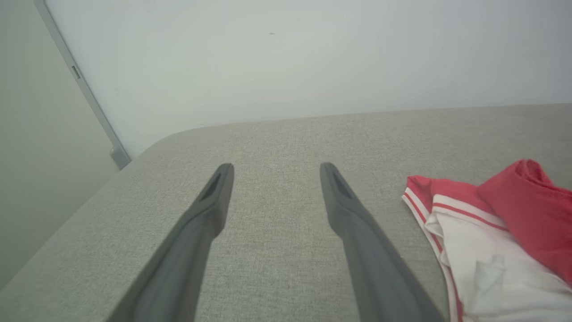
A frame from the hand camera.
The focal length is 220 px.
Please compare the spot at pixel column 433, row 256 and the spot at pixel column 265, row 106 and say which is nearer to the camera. the spot at pixel column 433, row 256
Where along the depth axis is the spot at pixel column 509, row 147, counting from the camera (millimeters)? ~280 millimeters
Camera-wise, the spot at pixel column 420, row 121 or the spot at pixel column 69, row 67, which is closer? the spot at pixel column 420, row 121
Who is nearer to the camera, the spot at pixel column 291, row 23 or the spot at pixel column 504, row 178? the spot at pixel column 504, row 178
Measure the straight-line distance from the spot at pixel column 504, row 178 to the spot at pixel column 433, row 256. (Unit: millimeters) ~84 millimeters
